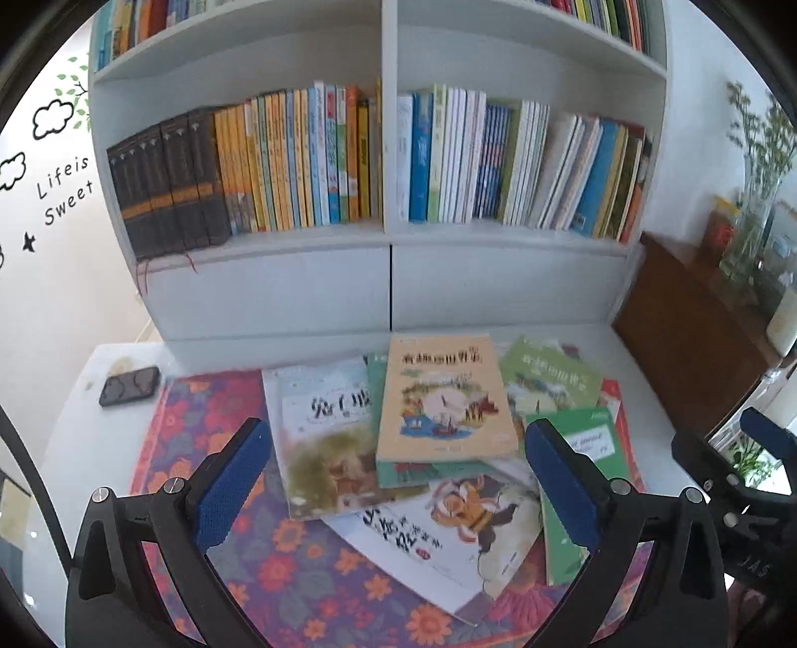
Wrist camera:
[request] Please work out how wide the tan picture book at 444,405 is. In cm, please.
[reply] 17.0 cm
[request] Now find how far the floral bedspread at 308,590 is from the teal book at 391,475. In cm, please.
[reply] 16.9 cm
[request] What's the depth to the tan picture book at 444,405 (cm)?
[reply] 39.9 cm
